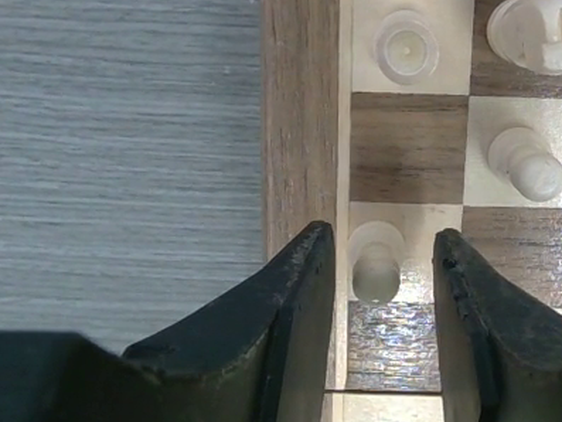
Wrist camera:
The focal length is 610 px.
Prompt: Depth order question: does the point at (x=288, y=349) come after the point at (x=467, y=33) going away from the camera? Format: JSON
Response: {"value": false}

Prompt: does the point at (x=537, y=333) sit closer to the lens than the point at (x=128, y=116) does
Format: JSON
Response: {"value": true}

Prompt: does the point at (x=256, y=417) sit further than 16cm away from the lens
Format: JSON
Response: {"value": false}

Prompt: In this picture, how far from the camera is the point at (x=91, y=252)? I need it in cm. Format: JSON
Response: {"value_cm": 21.3}

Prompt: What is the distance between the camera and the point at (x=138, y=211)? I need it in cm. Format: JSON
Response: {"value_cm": 20.5}

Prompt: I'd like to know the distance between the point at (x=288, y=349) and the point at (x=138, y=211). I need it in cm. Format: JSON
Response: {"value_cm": 13.2}

